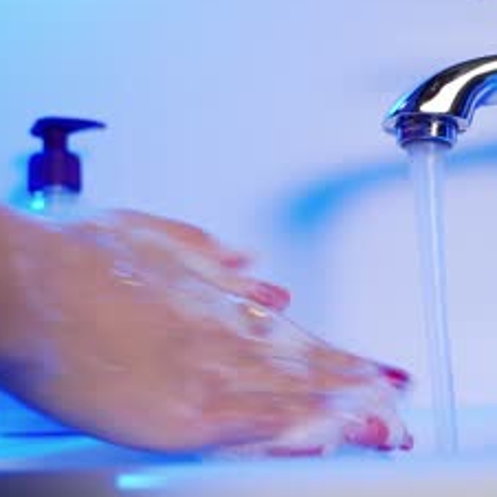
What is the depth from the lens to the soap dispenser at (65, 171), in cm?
56.5
